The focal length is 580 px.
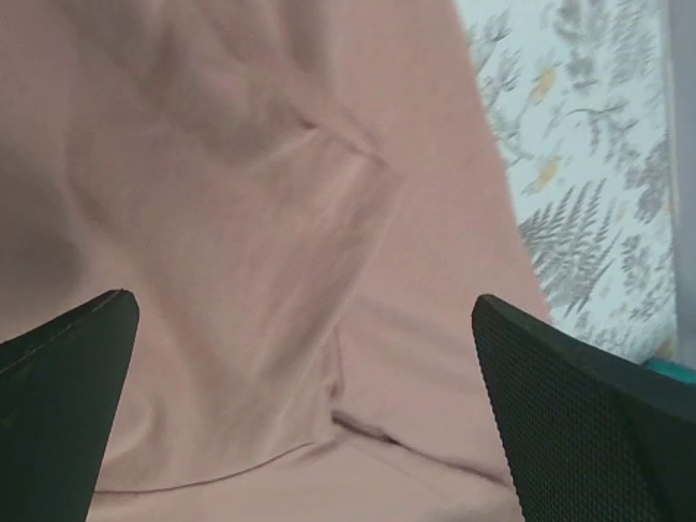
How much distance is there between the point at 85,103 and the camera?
150mm

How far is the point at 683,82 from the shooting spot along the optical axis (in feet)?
1.323

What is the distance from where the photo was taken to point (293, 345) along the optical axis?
0.831 ft

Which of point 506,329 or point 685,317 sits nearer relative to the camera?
point 506,329

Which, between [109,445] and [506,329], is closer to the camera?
[506,329]

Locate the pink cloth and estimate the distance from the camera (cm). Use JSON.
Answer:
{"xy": [214, 142], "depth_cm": 18.2}

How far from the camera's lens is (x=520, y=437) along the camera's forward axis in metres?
0.120

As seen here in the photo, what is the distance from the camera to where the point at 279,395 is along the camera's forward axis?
10.35 inches

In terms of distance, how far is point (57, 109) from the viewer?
0.146 meters

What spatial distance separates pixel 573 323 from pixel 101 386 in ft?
1.314

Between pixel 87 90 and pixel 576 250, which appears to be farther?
pixel 576 250

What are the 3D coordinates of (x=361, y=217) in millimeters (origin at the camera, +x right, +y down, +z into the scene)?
(5, -18, 244)

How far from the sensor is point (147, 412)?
0.216 meters

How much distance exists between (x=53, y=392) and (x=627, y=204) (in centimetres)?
40.9

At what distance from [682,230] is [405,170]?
42.6 centimetres

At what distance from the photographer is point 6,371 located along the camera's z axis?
0.088 metres

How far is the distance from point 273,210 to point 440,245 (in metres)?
0.108

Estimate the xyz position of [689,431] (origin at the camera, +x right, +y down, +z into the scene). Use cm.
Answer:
(3.9, 1.9, 6.9)
